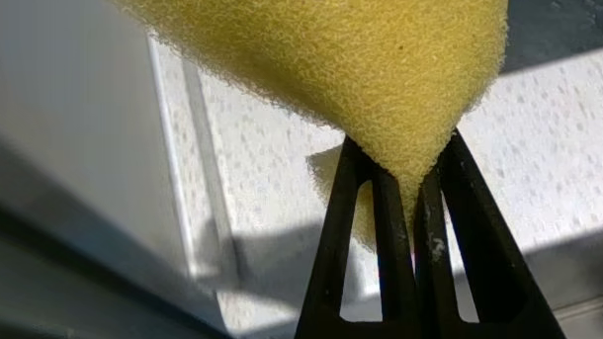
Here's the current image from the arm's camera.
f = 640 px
Q: Pick the nearer of the spot at pixel (34, 318) and the spot at pixel (270, 267). Tell me briefly.
A: The spot at pixel (34, 318).
Q: distance camera the spot at pixel (593, 123)
In centimetres, please. Tell me briefly.
A: I'd say 34.2 centimetres.
Q: What is the Euclidean distance between the spot at pixel (522, 158) and the spot at pixel (281, 182)? In centimetres, please. Tell me briefly.
A: About 13.1 centimetres.
Q: In this picture, how far from the camera is the spot at pixel (281, 182)? In centimetres, please. Tell me briefly.
A: The camera is 35.3 centimetres from the spot at pixel (281, 182).
Q: Camera-to-spot at pixel (287, 140) range? In centimetres, please. Tell me briefly.
A: About 36.1 centimetres from the camera.
Q: How far from the camera would you say the spot at pixel (546, 112) is? In centimetres, please. Tell me briefly.
A: Around 34.7 centimetres.
